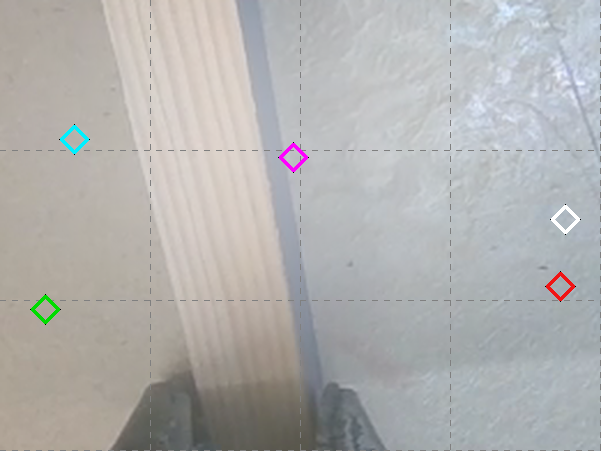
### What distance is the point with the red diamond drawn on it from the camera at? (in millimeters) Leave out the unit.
149

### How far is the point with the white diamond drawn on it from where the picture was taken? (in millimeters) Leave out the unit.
144

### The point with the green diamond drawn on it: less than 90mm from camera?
no

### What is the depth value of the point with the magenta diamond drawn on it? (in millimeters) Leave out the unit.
141

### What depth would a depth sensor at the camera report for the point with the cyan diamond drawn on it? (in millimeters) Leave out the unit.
140

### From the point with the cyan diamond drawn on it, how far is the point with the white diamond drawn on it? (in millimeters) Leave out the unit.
71

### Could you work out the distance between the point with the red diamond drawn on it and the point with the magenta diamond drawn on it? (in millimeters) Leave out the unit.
45

